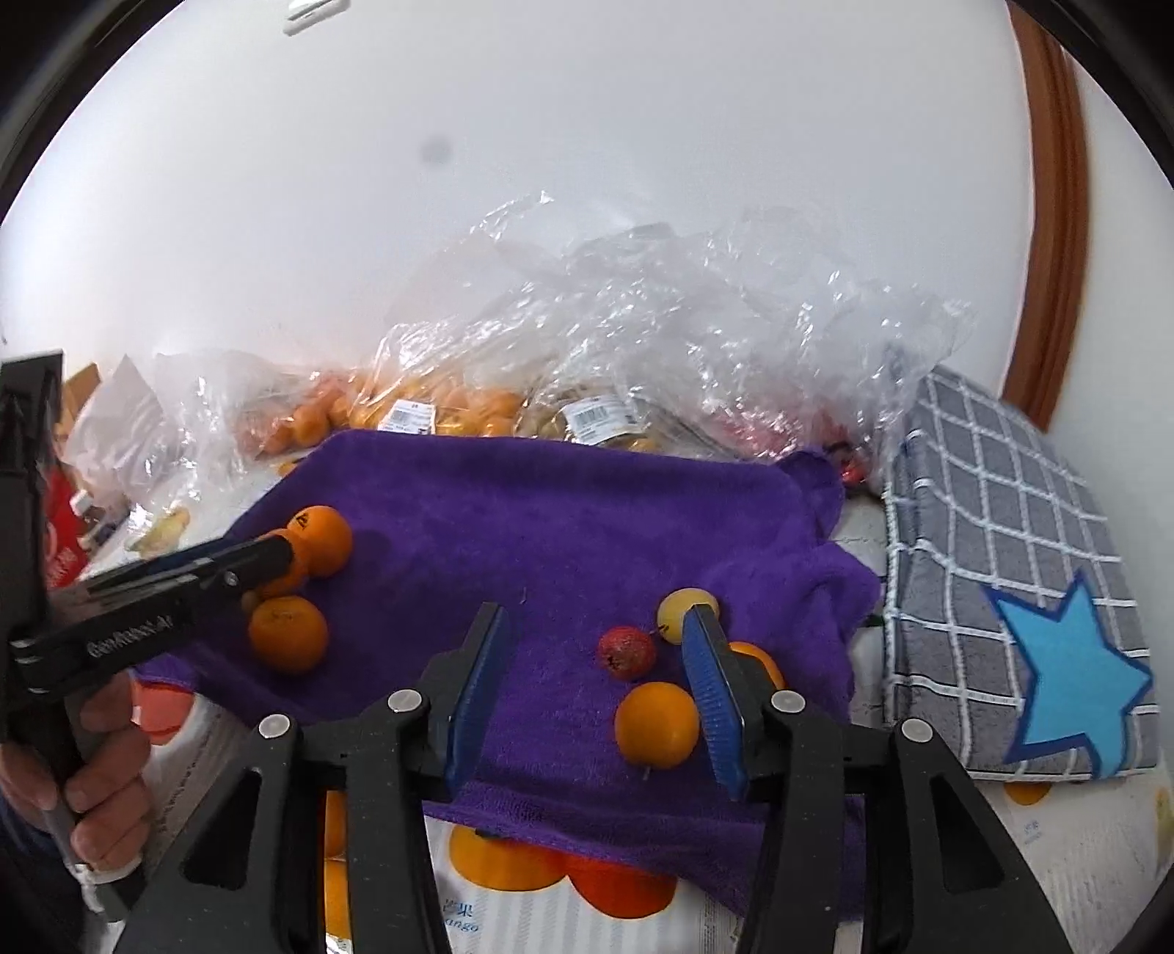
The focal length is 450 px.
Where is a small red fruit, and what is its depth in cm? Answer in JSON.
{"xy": [625, 650], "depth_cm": 17.6}
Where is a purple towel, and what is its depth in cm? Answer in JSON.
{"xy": [577, 538], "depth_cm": 26.0}
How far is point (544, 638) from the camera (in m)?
0.203
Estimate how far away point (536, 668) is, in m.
0.189
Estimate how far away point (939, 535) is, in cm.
20.1
